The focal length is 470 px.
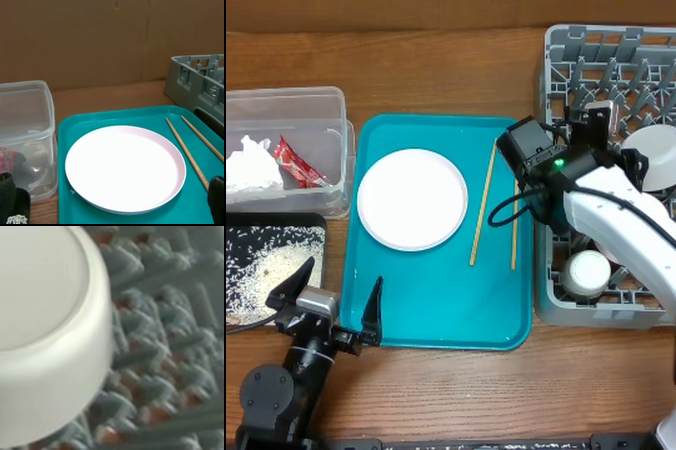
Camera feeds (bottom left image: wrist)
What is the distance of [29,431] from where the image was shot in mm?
183

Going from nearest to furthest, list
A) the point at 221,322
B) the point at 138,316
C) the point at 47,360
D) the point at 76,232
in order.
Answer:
the point at 47,360 → the point at 76,232 → the point at 138,316 → the point at 221,322

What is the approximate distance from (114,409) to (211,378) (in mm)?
120

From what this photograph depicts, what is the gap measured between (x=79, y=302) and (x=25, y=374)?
0.036m

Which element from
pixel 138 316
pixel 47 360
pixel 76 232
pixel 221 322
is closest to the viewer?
pixel 47 360

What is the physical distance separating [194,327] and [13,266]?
0.249 m

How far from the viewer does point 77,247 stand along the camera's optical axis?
0.642ft

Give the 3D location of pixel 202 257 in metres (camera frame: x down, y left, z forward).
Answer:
(-0.070, -0.076, 0.419)

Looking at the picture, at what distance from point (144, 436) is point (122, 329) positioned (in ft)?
0.246

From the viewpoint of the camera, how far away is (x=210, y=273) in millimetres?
421

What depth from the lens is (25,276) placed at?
0.182 meters

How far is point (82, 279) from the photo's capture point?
0.188 metres

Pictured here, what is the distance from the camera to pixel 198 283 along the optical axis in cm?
42.6

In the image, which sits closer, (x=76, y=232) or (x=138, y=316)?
(x=76, y=232)

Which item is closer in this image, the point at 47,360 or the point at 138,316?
the point at 47,360

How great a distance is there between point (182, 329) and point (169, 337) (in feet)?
0.050

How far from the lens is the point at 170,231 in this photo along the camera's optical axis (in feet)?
1.382

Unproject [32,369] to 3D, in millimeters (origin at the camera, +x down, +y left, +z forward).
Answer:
(11, 29, 168)

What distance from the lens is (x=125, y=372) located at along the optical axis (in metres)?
0.343

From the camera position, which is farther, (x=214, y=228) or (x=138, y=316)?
(x=214, y=228)

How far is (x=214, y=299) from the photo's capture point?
1.394ft

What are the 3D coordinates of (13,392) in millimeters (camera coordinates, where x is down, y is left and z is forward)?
(20, 36, 168)

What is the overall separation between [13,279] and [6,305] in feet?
0.041
